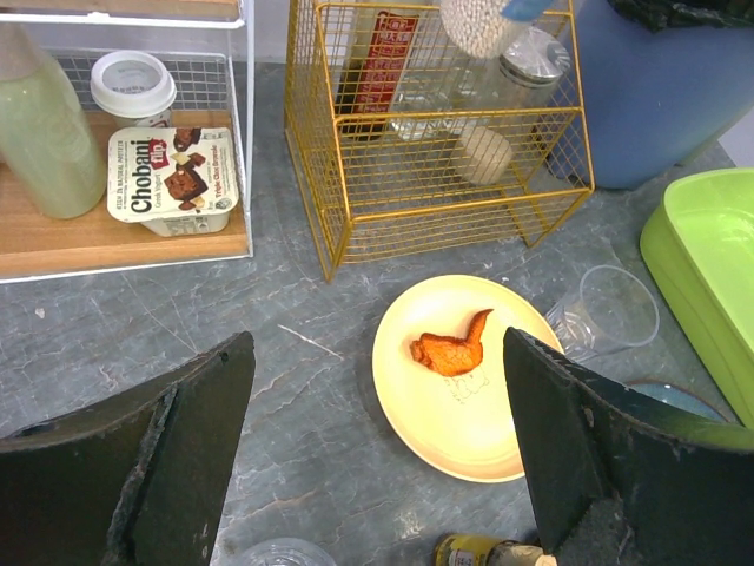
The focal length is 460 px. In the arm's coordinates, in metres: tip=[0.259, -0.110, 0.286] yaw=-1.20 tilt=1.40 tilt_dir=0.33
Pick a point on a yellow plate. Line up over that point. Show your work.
Yellow plate: pixel (454, 421)
Where the gripper would land: (308, 471)
Error right in the image ≈ 0.130 m
Error up in the image ≈ 0.046 m
Image right, in the arm's axes = (cos(yaw), sin(yaw)) = (cos(-1.20), sin(-1.20)) = (0.362, -0.932)
Image up, in the arm's axes = (-sin(yaw), cos(yaw)) = (0.932, 0.362)
Move = error right × image right + error up × image up = 0.130 × (0.362, -0.932) + 0.046 × (0.932, 0.362) = (0.090, -0.105) m
Target = tip + move = (0.259, -0.110) + (0.090, -0.105) = (0.349, -0.215) m
Distance to move = √(0.090² + (-0.105)²) = 0.138 m
Lined up to begin with (within 0.02 m)? 0.138 ≥ 0.02, so no
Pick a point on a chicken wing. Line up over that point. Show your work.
Chicken wing: pixel (451, 356)
Where the gripper would land: (308, 471)
Error right in the image ≈ 0.124 m
Error up in the image ≈ 0.101 m
Image right, in the arm's axes = (cos(yaw), sin(yaw)) = (cos(-1.20), sin(-1.20)) = (0.362, -0.932)
Image up, in the arm's axes = (-sin(yaw), cos(yaw)) = (0.932, 0.362)
Move = error right × image right + error up × image up = 0.124 × (0.362, -0.932) + 0.101 × (0.932, 0.362) = (0.139, -0.079) m
Target = tip + move = (0.259, -0.110) + (0.139, -0.079) = (0.398, -0.189) m
Distance to move = √(0.139² + (-0.079)²) = 0.160 m
Lined up to begin with (within 0.02 m)? 0.160 ≥ 0.02, so no
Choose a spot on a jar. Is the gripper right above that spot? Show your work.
Jar: pixel (132, 85)
Where the gripper would land: (308, 471)
Error right in the image ≈ -0.194 m
Error up in the image ≈ 0.320 m
Image right, in the arm's axes = (cos(yaw), sin(yaw)) = (cos(-1.20), sin(-1.20)) = (0.362, -0.932)
Image up, in the arm's axes = (-sin(yaw), cos(yaw)) = (0.932, 0.362)
Move = error right × image right + error up × image up = -0.194 × (0.362, -0.932) + 0.320 × (0.932, 0.362) = (0.228, 0.297) m
Target = tip + move = (0.259, -0.110) + (0.228, 0.297) = (0.487, 0.187) m
Distance to move = √(0.228² + 0.297²) = 0.374 m
Lined up (within 0.02 m)? 0.374 ≥ 0.02, so no
